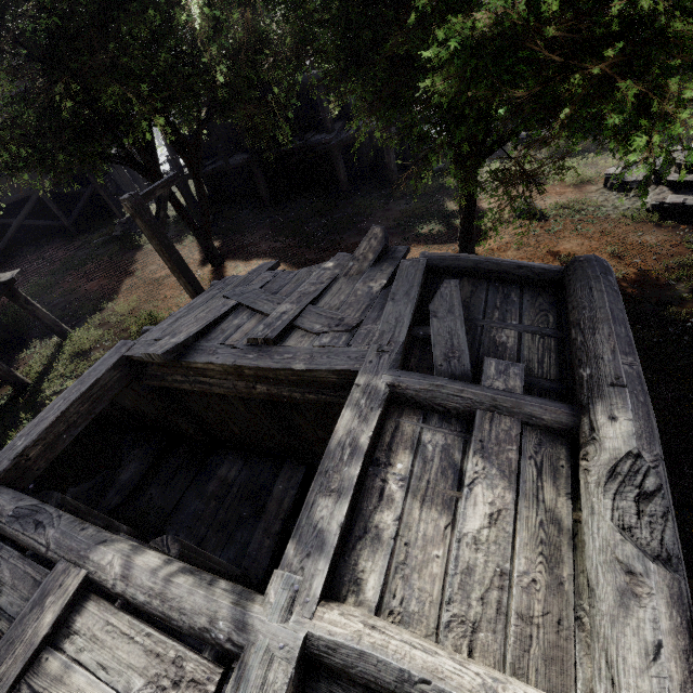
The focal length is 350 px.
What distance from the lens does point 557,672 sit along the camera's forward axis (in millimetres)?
2195

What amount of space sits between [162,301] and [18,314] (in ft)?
23.8

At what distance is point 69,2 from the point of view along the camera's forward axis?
7.48 m

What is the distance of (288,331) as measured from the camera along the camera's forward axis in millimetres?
4824

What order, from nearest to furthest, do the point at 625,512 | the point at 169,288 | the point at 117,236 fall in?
the point at 625,512
the point at 169,288
the point at 117,236

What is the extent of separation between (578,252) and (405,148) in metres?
10.9

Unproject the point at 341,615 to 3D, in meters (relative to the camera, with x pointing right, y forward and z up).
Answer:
(-0.03, 2.39, -1.85)

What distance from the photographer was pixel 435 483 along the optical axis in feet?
10.0

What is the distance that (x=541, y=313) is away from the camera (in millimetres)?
4254

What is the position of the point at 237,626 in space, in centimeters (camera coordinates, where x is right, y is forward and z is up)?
(-77, 244, -197)

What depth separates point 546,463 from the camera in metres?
2.97

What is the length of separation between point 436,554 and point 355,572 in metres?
0.64

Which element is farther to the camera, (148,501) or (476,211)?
(476,211)

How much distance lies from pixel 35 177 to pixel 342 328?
86.0ft

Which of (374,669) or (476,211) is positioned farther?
(476,211)

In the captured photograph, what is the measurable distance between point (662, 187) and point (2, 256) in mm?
33665

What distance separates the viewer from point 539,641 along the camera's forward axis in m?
2.29

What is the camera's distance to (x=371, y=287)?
5.33 metres

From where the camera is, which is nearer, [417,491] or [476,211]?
[417,491]

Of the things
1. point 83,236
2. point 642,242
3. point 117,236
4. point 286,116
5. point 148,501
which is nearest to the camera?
point 148,501

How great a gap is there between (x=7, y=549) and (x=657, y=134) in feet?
23.8

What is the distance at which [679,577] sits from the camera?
2.15 meters

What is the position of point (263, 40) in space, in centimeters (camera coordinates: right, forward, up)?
(-266, 1114, 984)
